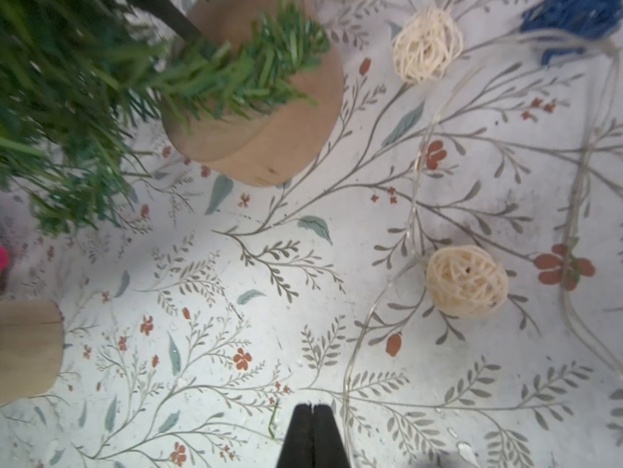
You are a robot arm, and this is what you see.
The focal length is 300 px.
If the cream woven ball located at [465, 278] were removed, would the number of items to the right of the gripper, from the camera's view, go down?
Yes

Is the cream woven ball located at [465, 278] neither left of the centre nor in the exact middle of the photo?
Yes

